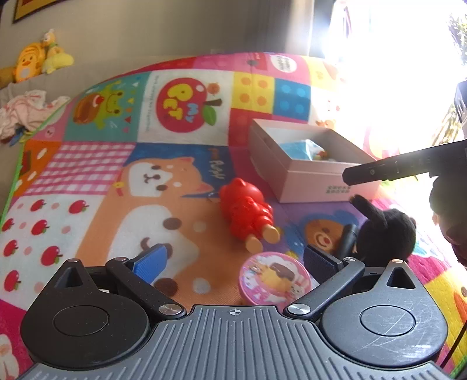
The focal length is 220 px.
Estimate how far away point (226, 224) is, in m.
0.26
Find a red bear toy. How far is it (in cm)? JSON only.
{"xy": [244, 206], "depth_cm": 21.7}
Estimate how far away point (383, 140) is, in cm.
56.3
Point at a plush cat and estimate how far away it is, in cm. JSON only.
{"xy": [386, 236], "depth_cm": 17.9}
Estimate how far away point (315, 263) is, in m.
0.12
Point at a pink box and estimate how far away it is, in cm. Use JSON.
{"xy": [295, 181], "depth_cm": 28.9}
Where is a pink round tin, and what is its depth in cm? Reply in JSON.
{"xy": [271, 277], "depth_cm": 15.2}
